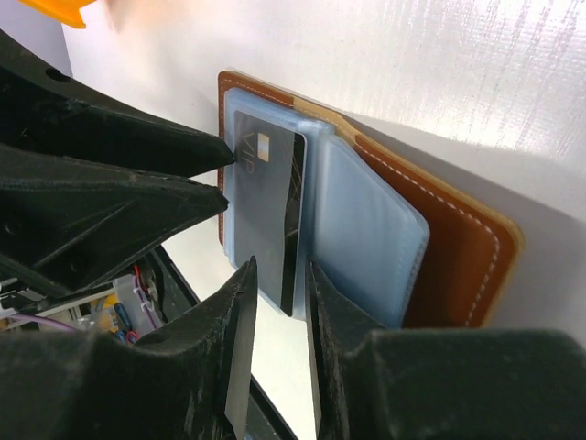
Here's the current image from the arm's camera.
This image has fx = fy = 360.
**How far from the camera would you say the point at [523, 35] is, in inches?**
roughly 3 inches

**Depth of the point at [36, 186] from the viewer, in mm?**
roughly 123 millimetres

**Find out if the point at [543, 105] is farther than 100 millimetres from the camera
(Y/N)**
N

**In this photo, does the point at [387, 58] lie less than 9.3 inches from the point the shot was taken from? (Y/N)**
Y

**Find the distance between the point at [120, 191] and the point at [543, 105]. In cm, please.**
roughly 13 centimetres

